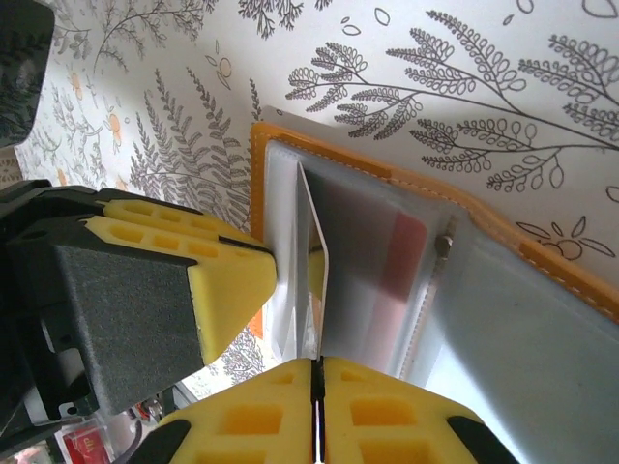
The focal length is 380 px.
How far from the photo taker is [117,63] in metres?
0.208

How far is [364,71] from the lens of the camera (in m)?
0.107

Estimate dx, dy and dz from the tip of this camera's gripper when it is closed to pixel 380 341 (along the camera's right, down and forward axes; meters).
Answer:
(0.020, -0.002, 0.022)

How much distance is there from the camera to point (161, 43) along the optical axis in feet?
0.567

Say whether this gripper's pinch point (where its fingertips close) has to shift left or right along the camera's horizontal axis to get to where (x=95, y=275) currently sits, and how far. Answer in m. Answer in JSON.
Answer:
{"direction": "left", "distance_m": 0.061}

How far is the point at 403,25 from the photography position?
0.096 m

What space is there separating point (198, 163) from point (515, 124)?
0.460 feet

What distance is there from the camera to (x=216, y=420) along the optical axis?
0.063 meters

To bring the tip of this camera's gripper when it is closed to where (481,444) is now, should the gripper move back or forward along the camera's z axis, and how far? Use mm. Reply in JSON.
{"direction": "back", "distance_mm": 38}

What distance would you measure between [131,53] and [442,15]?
0.169 meters

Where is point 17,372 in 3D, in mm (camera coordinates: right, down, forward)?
(-88, 42, 111)

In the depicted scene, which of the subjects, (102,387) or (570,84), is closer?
(570,84)

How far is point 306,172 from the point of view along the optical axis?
12.0 centimetres

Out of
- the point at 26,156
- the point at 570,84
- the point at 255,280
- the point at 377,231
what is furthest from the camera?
the point at 26,156

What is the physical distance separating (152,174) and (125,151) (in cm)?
3.5

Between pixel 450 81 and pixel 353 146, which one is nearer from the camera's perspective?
pixel 450 81

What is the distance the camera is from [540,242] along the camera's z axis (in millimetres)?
90

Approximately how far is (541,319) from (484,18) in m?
0.066

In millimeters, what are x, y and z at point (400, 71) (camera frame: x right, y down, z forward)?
(24, -43, 100)

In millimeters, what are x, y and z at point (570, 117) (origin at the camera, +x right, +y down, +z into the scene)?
(54, -24, 78)

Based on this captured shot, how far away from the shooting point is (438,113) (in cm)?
9.7

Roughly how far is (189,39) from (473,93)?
0.123m

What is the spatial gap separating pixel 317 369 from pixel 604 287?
0.064 meters

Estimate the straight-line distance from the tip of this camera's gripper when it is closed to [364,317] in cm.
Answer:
3.0

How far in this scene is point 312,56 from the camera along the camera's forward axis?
0.118 m

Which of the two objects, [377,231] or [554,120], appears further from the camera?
[377,231]

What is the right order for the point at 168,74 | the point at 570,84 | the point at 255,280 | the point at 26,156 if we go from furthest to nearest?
the point at 26,156, the point at 168,74, the point at 255,280, the point at 570,84
